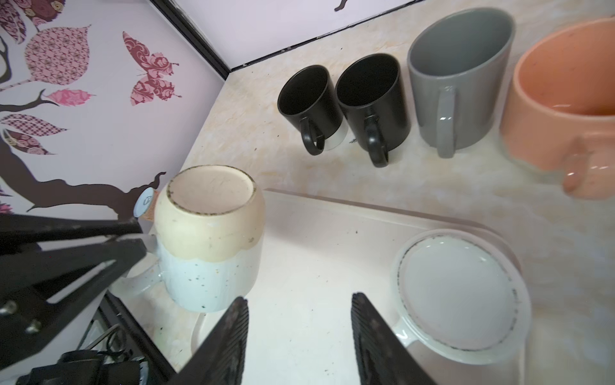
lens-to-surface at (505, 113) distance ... 7.8 in
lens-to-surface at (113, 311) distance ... 20.3 in
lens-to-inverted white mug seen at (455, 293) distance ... 5.9 in
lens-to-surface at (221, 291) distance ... 6.9 in
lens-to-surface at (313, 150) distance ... 12.0 in
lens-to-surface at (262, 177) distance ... 17.2 in
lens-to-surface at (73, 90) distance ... 20.2 in
